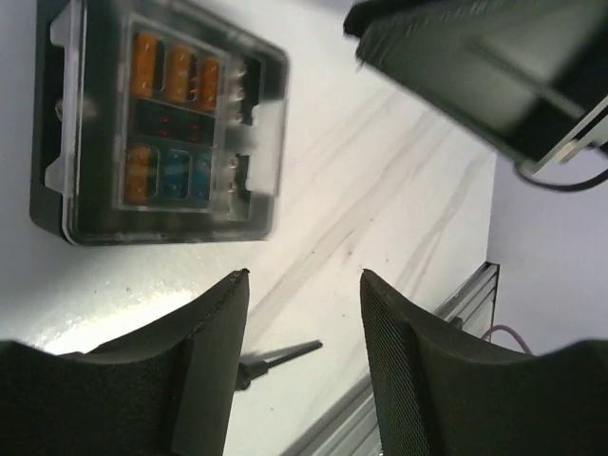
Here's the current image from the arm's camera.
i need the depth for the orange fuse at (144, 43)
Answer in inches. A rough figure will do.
roughly 5 in

